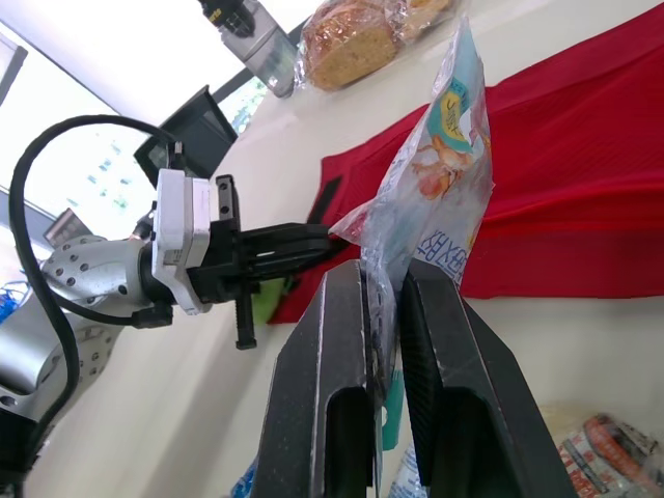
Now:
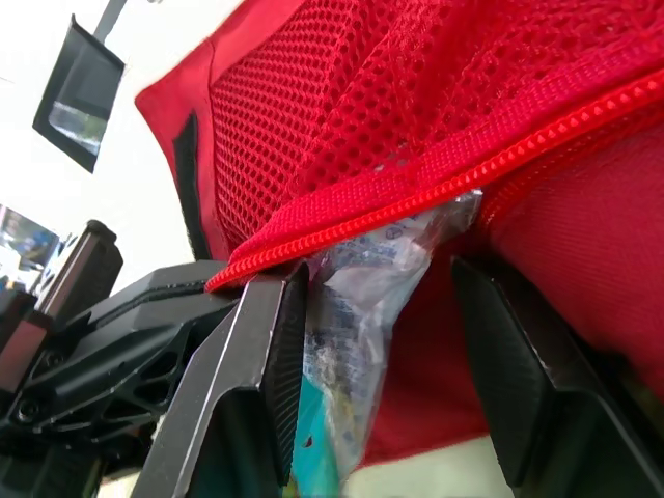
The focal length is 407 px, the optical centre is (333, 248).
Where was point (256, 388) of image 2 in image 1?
on the gripper
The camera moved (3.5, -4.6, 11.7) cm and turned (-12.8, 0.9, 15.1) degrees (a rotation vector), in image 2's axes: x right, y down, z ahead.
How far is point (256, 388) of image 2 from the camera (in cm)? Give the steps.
Match in image 1: it moves with the camera, so can't triangulate
Estimated depth ~ 5.7 cm
